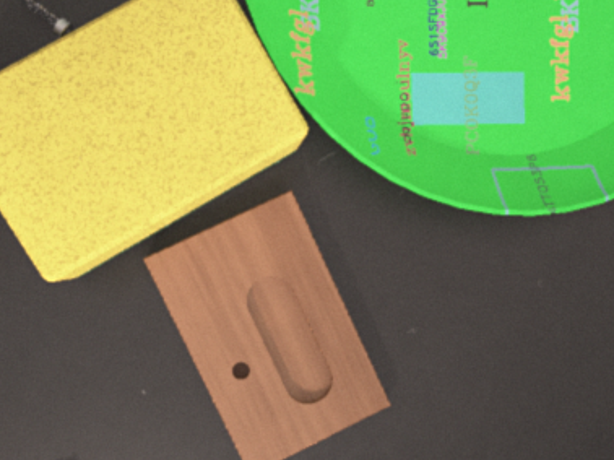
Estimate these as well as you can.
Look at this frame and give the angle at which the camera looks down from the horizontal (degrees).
82 deg.
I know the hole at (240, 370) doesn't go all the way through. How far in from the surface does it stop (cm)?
0.7 cm.
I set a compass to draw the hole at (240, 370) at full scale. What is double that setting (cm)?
0.8 cm.
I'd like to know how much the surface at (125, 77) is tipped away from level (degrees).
0 deg.
